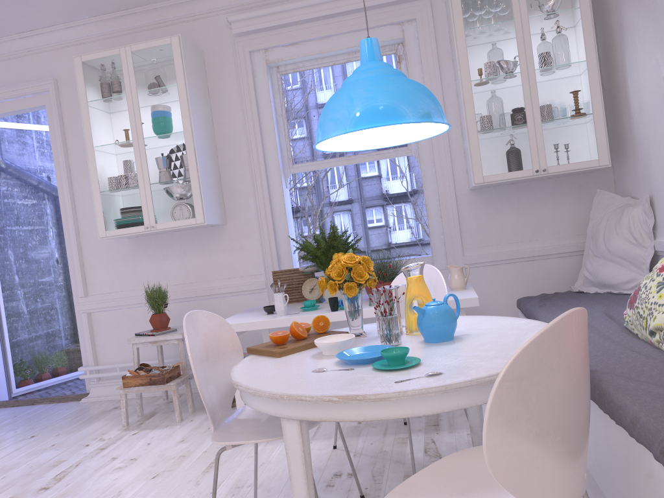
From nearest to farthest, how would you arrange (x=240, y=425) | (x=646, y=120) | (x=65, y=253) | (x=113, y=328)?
(x=240, y=425)
(x=646, y=120)
(x=113, y=328)
(x=65, y=253)

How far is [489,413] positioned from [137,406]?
340 centimetres

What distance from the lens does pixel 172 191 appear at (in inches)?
157

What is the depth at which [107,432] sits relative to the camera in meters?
3.64

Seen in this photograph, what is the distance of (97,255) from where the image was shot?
454 centimetres

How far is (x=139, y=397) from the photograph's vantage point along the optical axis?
3.89 m

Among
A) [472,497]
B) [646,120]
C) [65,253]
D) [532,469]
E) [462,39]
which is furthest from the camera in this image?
[65,253]

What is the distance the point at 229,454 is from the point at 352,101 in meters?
1.90

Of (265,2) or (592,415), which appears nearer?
(592,415)

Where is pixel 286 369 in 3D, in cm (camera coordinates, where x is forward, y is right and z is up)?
(188, -15, -39)

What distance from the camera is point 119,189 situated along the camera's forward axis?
404 centimetres

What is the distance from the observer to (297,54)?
4220 millimetres

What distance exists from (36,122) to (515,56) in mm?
4878

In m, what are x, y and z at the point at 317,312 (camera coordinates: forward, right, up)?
(3.27, -0.08, -0.36)

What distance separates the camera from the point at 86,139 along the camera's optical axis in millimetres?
4073

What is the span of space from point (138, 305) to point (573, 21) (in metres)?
3.62

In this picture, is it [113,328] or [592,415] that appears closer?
[592,415]

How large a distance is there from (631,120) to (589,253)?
848 mm

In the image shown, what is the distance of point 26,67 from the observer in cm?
457

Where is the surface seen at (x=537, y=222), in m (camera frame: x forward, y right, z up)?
(3.94, 1.41, 0.18)

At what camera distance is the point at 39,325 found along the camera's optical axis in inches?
207

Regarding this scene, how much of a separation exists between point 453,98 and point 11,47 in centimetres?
348

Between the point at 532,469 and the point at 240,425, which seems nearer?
the point at 532,469
